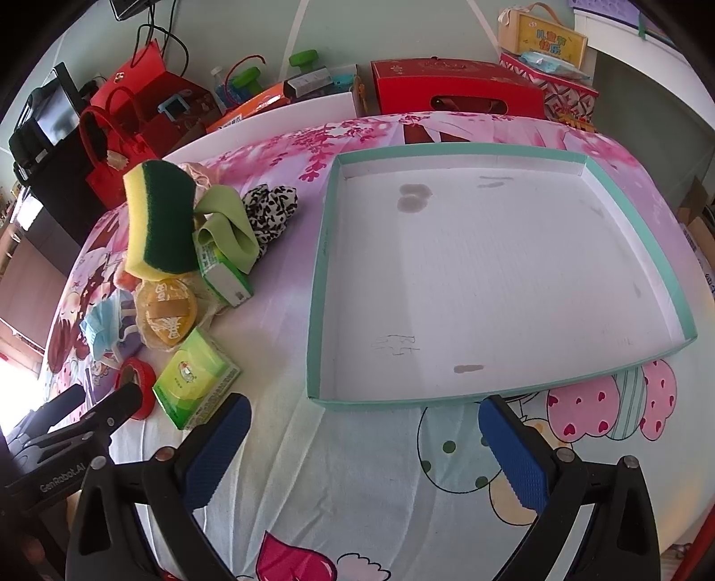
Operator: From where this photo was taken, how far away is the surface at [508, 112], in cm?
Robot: Roughly 36.1 cm.
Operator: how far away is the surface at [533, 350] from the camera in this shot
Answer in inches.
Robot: Roughly 5.8 in.
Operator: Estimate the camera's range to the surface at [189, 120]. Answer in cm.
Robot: Roughly 44.8 cm.
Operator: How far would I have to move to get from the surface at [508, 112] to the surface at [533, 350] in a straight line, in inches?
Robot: Roughly 19.3 in.
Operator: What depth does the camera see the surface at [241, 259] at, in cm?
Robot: Roughly 18.6 cm.
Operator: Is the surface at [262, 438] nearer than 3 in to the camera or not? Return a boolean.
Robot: False
